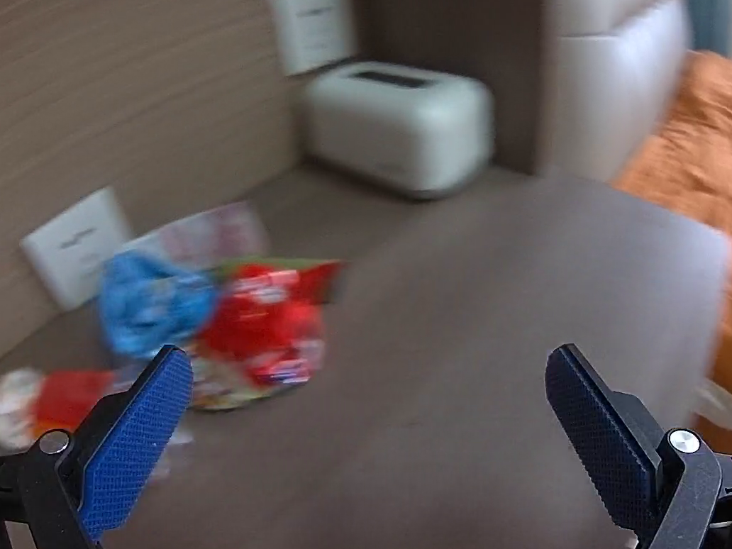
(1) Give the depth of the table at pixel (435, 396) relative to the camera.
(A) 36.0 in (B) 69.6 in (C) 18.6 in (D) 9.6 in
Solution: D
(2) If I'm looking through this camera, how far away is the wrappers?
(A) 31.4 in (B) 56.5 in (C) 17.4 in (D) 9.7 in
Solution: D
(3) What distance separates the white box at pixel (398, 126) from the wrappers at pixel (222, 325)?
(A) 4.8 in (B) 8.6 in (C) 27.7 in (D) 15.5 in
Solution: B
(4) So how long's the white box?
(A) 5.2 in (B) 3.4 in (C) 2.2 in (D) 8.0 in
Solution: D
